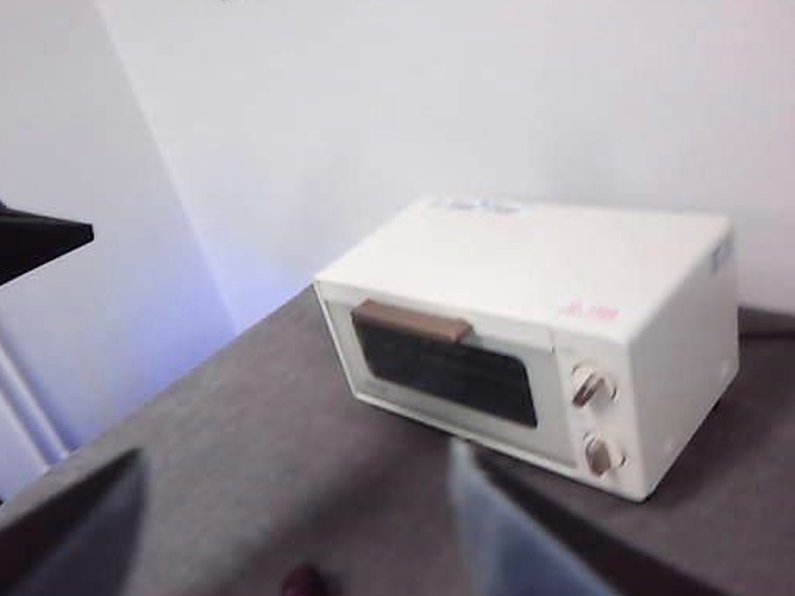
Question: Longest visible extent of the oven? Reply in plain English.
Answer: I make the oven about 0.42 m.

Question: Let's figure out how wide the oven is. Reply in plain English.
Answer: I'd put it at 0.27 m.

Question: From where this photo was taken, how far away is the oven? Reply in plain English.
Answer: 0.60 m or so.

Question: Straight-line distance, the eggplant at (x=300, y=593) to the oven at (x=529, y=347)? Reply in plain English.
Answer: The distance is about 0.30 m.

